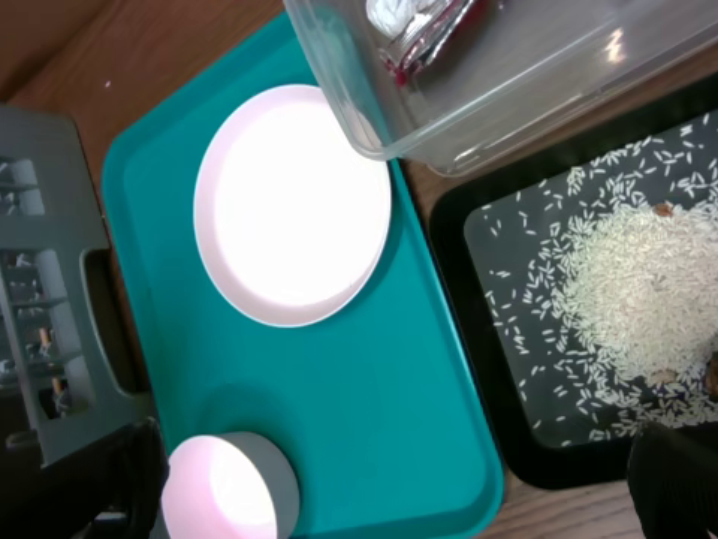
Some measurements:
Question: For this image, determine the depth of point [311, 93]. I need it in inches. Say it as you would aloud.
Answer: fifteen inches

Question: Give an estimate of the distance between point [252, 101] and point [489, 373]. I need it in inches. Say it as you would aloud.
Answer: eleven inches

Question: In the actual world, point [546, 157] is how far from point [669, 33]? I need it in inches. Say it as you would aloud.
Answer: four inches

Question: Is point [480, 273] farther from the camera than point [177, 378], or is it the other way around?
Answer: point [177, 378]

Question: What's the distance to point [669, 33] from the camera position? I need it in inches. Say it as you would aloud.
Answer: ten inches

